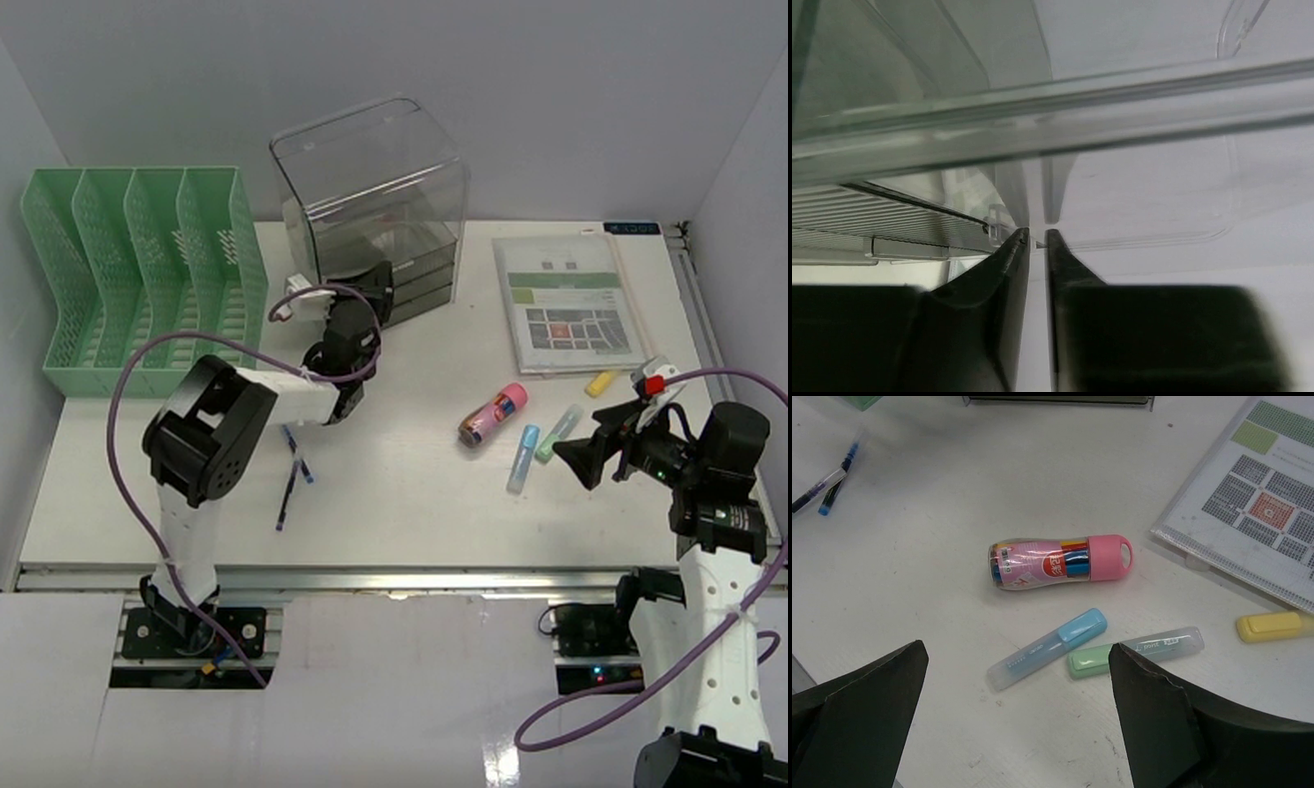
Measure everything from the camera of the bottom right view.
<question>In order to align with the highlighters at (1048, 648), should the arm translate left or right?</question>
<answer>Right, that's it.</answer>
<question>Please say if the pen tube at (1058, 562) is on the left or right of the tool.</question>
<answer>Right, I think.</answer>
<question>How far forward of the tool tip is the sheet at (1270, 502), along the tool axis, in metres?</question>
<answer>0.213 m from the fingertips.</answer>
<question>how much left or right till im lined up with the sheet at (1270, 502)
[metres]</question>
<answer>I'd say 0.237 m to the right.</answer>
<question>Determine if the end effector, advanced 0.2 m along its pointing direction, would still be short of the pen tube at (1058, 562). Write 1 for yes and 0 for no.</question>
<answer>0</answer>
